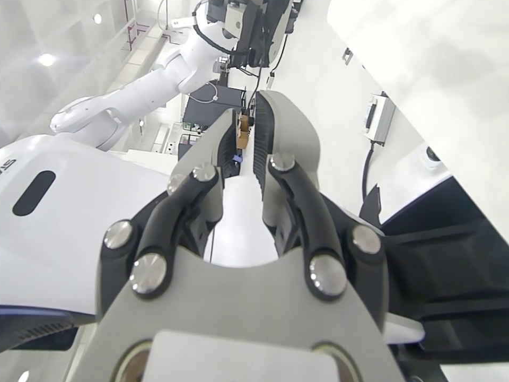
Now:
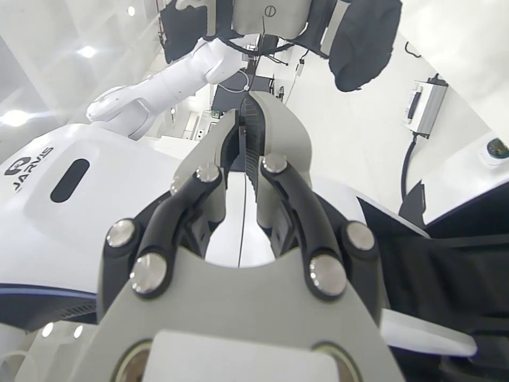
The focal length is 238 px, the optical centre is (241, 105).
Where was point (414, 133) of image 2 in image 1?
[372, 142]
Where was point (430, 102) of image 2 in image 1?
[384, 113]
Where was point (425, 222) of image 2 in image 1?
[381, 221]
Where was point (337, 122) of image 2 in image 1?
hidden
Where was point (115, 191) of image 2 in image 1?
[83, 203]
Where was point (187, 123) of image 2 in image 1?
[156, 135]
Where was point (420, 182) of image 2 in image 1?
[376, 186]
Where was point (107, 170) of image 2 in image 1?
[76, 182]
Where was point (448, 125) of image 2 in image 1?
[398, 133]
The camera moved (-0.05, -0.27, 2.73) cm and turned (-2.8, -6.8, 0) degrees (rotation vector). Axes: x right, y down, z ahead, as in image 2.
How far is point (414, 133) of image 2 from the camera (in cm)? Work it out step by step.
In image 1: (372, 142)
Lens distortion: small
Corrected for the turn = (372, 142) rotated by (2.8, 6.8, 0) degrees = (411, 133)
Shift in x = 411 - 414 = -3 px, too small to triangulate
Estimated depth ≈ 117.9 cm
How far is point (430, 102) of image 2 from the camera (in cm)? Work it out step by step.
In image 1: (384, 113)
Lens distortion: small
Corrected for the turn = (384, 113) rotated by (2.8, 6.8, 0) degrees = (426, 102)
Shift in x = 426 - 430 = -4 px, too small to triangulate
Estimated depth ≈ 110.6 cm
